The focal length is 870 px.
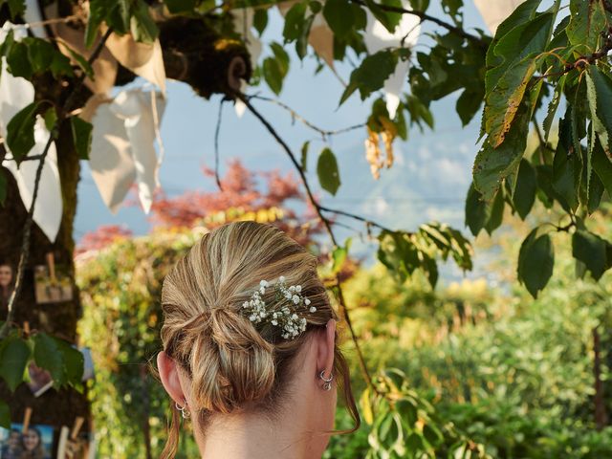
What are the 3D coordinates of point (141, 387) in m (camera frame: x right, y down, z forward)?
(-0.78, 0.75, 4.14)

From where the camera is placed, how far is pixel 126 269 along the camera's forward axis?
4.15 meters

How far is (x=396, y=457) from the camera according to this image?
160cm

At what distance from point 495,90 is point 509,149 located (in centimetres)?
4

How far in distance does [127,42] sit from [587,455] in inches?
78.7

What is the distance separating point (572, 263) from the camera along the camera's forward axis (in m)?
4.23

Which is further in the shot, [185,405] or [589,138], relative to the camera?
[185,405]

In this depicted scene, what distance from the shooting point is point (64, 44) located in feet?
4.00

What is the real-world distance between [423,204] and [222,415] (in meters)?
12.7

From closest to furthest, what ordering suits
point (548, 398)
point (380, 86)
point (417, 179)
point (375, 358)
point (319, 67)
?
point (380, 86) → point (319, 67) → point (548, 398) → point (375, 358) → point (417, 179)

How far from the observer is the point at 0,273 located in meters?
1.68

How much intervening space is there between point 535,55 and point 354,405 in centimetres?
53

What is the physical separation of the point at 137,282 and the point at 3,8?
246 cm

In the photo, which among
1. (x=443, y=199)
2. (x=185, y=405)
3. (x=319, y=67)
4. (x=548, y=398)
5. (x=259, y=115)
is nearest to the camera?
(x=185, y=405)

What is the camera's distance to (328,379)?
88cm

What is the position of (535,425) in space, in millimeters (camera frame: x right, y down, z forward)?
(712, 605, 2691)

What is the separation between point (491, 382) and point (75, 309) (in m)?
2.74

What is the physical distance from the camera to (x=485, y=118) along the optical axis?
1.86ft

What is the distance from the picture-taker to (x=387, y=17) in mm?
1338

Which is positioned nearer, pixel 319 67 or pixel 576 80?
pixel 576 80

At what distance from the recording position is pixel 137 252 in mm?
4121

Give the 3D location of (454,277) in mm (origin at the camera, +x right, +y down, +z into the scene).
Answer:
(2650, 860, 15492)

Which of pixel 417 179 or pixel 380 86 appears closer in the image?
pixel 380 86
